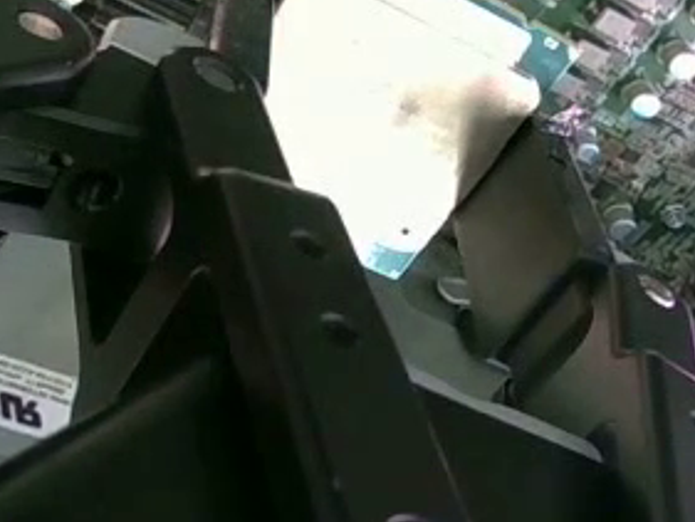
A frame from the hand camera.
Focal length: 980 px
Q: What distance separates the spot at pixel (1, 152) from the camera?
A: Close to 3.8 inches.
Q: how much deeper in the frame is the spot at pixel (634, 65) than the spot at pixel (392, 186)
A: About 4.4 inches.
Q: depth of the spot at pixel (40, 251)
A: Close to 8.7 inches.
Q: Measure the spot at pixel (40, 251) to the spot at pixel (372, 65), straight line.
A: Roughly 4.3 inches in a straight line.
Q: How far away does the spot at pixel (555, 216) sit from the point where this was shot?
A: Looks like 5.3 inches.
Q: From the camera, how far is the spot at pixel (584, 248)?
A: Approximately 5.0 inches.
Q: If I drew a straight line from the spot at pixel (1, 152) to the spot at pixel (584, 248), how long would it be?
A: 2.9 inches
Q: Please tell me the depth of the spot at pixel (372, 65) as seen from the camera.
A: It's roughly 5.6 inches from the lens.
